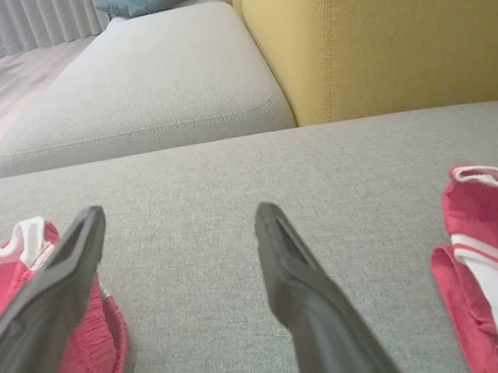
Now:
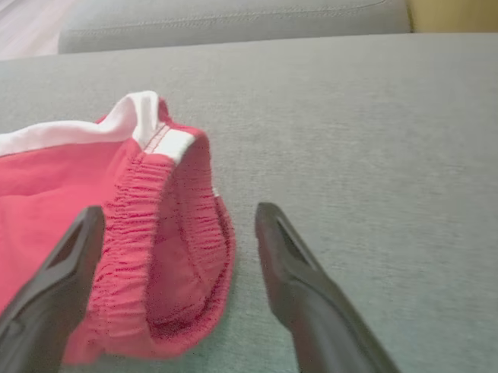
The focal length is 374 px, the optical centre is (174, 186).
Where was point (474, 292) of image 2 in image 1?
hidden
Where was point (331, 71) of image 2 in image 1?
[215, 170]
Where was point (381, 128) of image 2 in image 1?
[252, 215]
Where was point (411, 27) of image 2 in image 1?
[294, 121]
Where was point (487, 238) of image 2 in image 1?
hidden
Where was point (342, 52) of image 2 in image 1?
[225, 153]
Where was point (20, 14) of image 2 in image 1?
out of view
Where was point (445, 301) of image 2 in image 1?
hidden
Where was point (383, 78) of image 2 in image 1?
[255, 172]
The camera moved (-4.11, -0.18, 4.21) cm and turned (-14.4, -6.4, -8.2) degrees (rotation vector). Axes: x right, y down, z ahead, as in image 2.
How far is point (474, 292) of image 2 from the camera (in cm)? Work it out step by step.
Match in image 1: hidden, so can't triangulate
Depth by eye ≈ 16.8 cm
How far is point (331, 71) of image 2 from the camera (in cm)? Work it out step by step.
Match in image 1: (215, 170)
Lens distortion: small
With the camera's turn undone = (215, 170) rotated by (14.4, 6.4, 8.2) degrees = (270, 81)
Parallax in x = 270 - 331 = -61 px
Pixels from centre = 270 - 174 = 96 px
Depth = (focal length × move right - pixels from centre × move ahead) / parallax = (374 × (-4.11) - 96 × 4.21) / (-61) = (-1537.14 - 404.16) / (-61) = -1941.3 / (-61) = 31.8 cm
